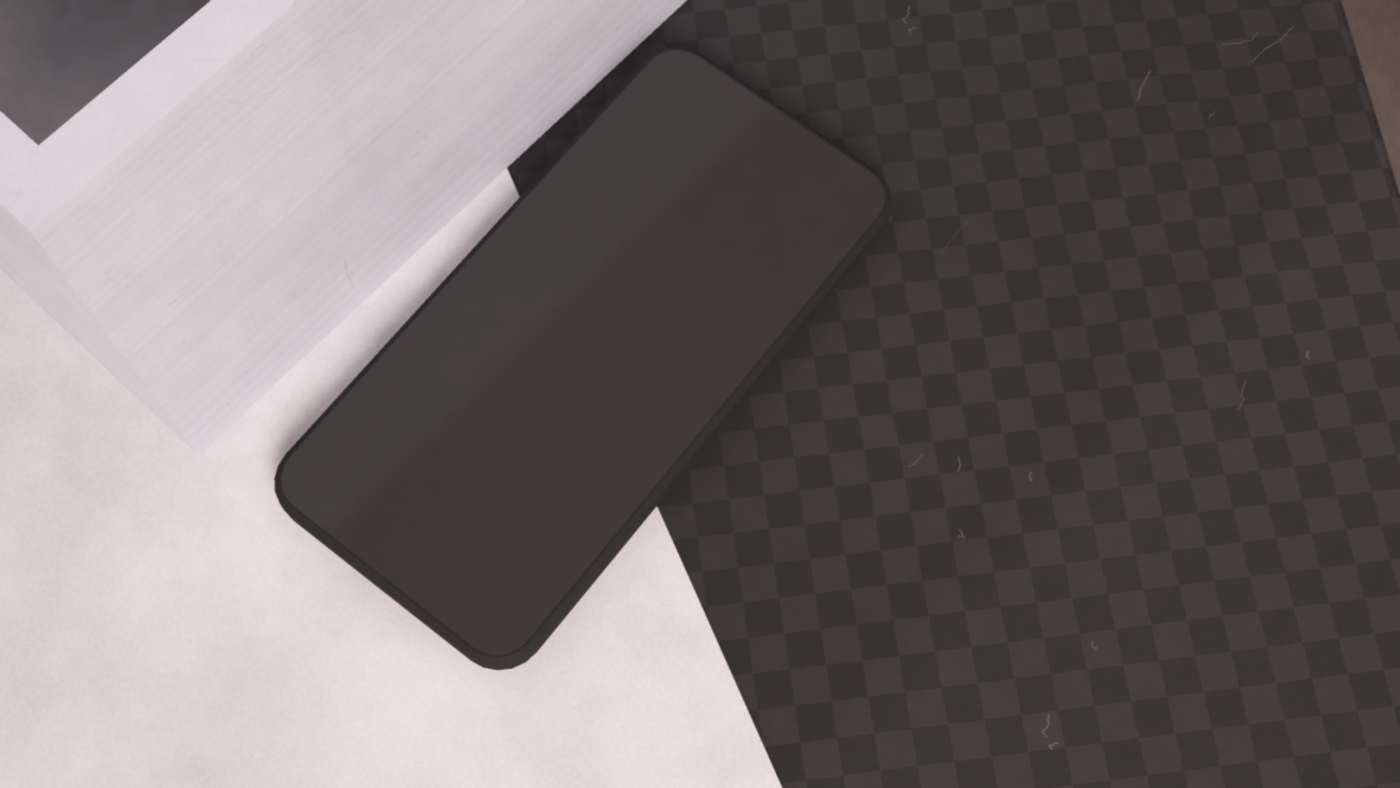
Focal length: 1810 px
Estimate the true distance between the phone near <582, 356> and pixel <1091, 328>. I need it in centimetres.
Close to 12.7cm.

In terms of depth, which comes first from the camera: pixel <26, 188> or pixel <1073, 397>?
Pixel <26, 188> is closest.

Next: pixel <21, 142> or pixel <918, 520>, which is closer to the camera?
That would be pixel <21, 142>.

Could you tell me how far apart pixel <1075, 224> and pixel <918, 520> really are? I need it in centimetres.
Best guess: 9.0cm.

